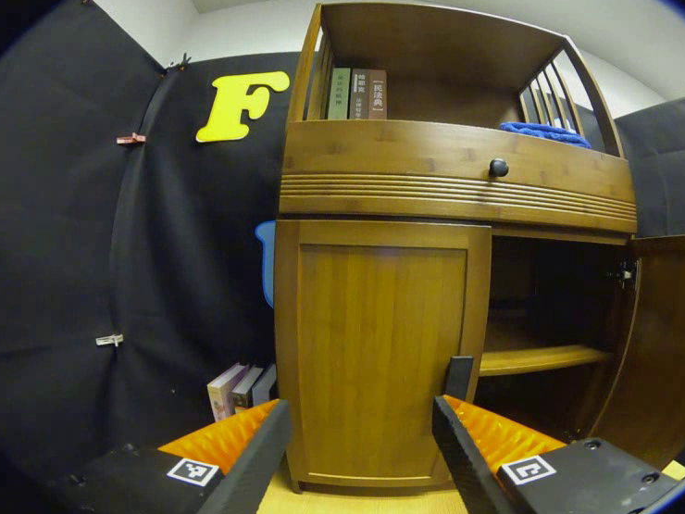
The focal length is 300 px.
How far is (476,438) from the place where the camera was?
0.294 feet

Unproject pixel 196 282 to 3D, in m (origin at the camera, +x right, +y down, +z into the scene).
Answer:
(-0.435, 0.085, 0.805)

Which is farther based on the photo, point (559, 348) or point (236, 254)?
point (236, 254)

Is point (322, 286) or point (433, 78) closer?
point (322, 286)

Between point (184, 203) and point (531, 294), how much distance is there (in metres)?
1.029

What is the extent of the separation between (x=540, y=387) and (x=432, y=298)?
515mm

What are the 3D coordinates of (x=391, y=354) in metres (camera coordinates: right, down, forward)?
(0.063, 0.146, 0.369)

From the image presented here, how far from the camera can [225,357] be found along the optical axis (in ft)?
2.666

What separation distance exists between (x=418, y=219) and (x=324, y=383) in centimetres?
28.2

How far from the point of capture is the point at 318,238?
0.368m

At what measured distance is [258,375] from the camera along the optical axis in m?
0.590

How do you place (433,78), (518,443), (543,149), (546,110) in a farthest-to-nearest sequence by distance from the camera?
(433,78) → (546,110) → (543,149) → (518,443)

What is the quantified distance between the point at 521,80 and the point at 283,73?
2.478 ft

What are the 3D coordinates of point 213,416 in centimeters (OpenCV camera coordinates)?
(-45.4, 61.4, 81.2)

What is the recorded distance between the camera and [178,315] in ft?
2.629

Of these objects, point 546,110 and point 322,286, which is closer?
point 322,286

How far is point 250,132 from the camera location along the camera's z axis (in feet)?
2.639

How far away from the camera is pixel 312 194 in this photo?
373 millimetres

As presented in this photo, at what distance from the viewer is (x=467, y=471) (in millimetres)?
71

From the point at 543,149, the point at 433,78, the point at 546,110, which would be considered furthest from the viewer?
the point at 433,78

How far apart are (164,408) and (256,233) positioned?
781 millimetres

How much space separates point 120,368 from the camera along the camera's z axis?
0.689m

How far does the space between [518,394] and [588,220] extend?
0.594 meters
